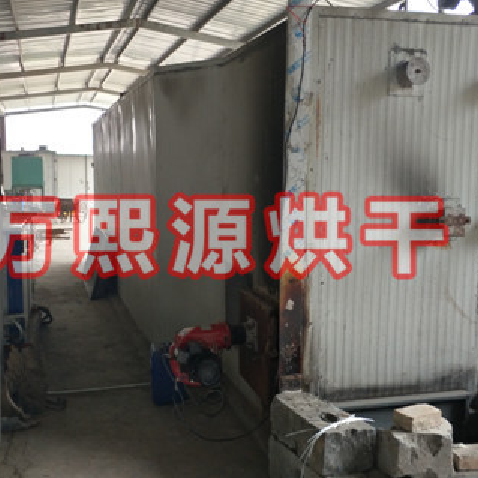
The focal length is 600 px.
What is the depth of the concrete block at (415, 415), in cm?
240.1
